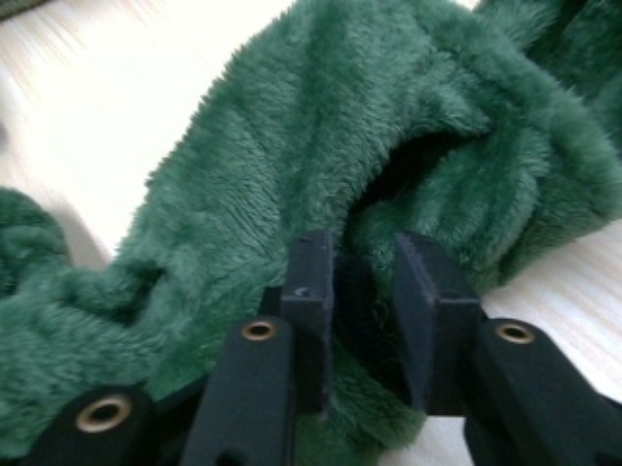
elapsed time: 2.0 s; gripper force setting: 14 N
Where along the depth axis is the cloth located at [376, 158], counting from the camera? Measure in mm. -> around 114mm
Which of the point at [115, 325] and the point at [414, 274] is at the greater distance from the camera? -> the point at [115, 325]
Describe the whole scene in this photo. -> A fuzzy, dark green piece of fabric lies crumpled across a pale, wood-grained surface. The black jaws of a gripper reach in from the bottom of the picture and are positioned over the fabric. Small brass-coloured rings are visible on the gripper's arms.
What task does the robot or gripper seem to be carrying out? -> Handling a piece of fabric
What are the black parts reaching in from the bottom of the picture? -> They are the jaws and arms of a gripper.
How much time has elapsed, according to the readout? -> 2.0 s
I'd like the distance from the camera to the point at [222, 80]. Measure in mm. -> around 127mm
